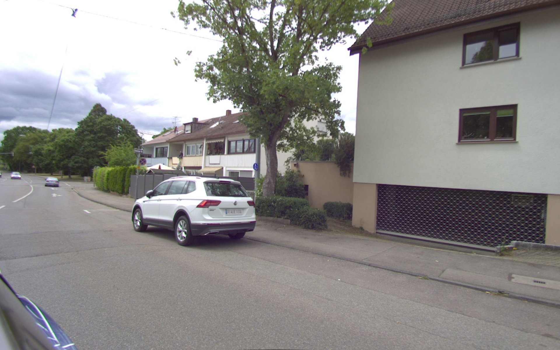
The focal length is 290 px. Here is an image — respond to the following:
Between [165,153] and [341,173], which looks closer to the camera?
[341,173]

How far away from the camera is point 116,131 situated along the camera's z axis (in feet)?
244

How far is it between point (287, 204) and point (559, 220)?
27.9ft

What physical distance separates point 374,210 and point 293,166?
5.63 metres

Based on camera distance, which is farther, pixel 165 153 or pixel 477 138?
pixel 165 153

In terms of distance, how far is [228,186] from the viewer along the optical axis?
816 cm

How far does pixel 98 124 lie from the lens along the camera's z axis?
74.4 meters

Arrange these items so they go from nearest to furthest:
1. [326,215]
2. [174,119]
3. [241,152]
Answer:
[326,215] < [241,152] < [174,119]

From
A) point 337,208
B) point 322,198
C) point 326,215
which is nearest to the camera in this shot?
point 326,215

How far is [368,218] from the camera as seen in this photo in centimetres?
1264

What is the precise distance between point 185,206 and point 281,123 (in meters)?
5.23

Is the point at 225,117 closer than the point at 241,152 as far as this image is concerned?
No

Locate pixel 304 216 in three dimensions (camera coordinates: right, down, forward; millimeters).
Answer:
(983, 1387, 9854)

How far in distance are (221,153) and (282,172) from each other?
6.24m

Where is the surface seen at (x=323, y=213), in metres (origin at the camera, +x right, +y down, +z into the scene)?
(1.62, 1.30, 9.94)

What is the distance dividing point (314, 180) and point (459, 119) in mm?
7303

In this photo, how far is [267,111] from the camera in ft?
33.7

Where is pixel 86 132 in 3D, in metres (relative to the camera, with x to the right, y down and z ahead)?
(-47.45, -10.12, 72.83)

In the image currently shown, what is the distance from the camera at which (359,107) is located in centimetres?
1301

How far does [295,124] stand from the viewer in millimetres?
14851

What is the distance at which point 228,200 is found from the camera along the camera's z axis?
22.6 ft

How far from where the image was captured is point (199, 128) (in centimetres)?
3383

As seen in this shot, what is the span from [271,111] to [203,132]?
842 inches
